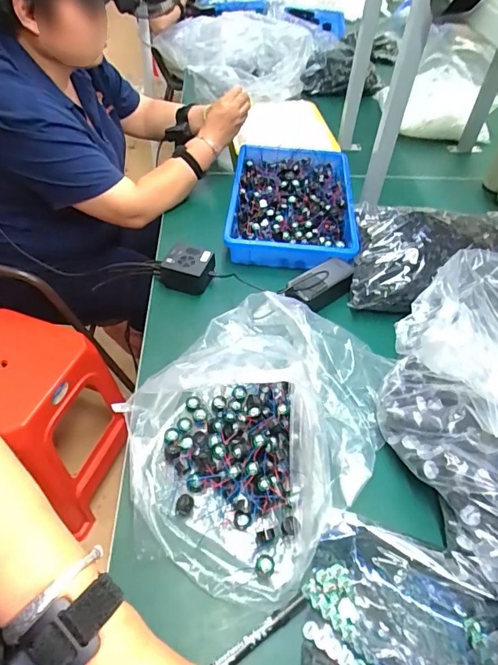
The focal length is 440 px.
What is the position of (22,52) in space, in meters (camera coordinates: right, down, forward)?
(-0.437, -0.541, 0.860)

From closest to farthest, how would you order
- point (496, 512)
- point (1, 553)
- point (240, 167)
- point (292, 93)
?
point (1, 553) < point (496, 512) < point (240, 167) < point (292, 93)

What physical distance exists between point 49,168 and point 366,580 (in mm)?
879

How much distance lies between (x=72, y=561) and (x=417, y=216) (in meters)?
0.75

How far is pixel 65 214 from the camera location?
3.165 feet

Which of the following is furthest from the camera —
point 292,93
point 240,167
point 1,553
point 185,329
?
point 292,93

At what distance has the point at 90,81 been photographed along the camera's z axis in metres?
1.02

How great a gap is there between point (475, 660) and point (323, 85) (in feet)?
5.08

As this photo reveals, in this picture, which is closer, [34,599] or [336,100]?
[34,599]

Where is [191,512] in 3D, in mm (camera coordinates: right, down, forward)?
(-70, 217, 538)

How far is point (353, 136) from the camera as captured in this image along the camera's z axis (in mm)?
1206

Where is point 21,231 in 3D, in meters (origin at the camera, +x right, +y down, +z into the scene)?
(-0.515, -0.228, 1.005)

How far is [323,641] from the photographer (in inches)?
17.96

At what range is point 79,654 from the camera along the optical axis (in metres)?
0.24

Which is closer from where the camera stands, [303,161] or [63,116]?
[63,116]

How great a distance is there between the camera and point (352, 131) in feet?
3.92

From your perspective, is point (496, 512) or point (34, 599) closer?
point (34, 599)

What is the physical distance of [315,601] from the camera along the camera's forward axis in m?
0.47

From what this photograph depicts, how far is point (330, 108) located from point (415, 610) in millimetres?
1490

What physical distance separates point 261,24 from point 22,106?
844 mm

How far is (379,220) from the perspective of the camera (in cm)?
82.2

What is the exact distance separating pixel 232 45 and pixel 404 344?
1261mm

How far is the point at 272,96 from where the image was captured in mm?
1296
